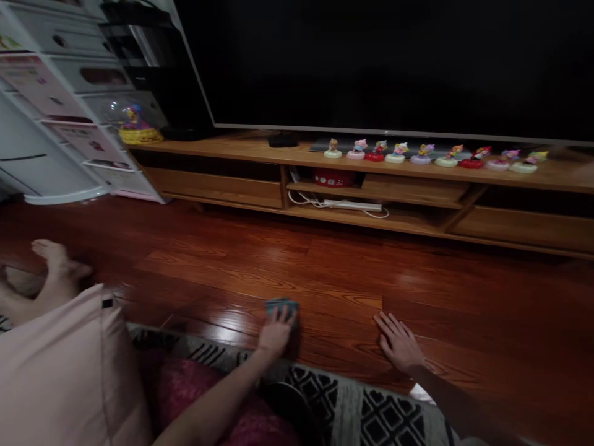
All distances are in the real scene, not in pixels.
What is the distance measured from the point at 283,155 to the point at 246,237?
492mm

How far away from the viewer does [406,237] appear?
0.873 metres

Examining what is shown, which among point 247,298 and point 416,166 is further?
point 247,298

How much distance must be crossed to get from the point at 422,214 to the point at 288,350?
727 millimetres

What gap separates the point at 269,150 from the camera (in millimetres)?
655

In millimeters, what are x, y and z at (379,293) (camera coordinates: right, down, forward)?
(284, 320, 656)

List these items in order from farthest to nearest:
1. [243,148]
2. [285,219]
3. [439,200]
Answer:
[285,219]
[243,148]
[439,200]

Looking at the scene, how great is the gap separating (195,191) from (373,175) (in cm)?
70.0

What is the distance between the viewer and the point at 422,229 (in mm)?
687

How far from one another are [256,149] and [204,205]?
22.82 inches

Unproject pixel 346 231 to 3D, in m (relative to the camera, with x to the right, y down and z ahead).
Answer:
(0.234, 0.054, 0.904)

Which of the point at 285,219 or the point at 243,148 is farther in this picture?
the point at 285,219

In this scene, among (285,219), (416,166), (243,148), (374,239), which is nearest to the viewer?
(416,166)

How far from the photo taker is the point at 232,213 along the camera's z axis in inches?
40.05

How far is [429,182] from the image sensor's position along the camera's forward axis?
0.578 m

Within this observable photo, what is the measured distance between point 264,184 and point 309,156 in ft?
0.658

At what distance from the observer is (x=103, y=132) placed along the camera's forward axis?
794 millimetres

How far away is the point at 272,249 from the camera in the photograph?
82.3 centimetres

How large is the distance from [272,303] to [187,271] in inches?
14.55

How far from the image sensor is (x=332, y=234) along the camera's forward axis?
2.944ft

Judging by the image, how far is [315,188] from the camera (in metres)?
0.686

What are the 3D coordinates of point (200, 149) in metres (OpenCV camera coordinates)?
(-0.328, -0.333, 0.672)

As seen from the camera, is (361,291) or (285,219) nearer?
(361,291)
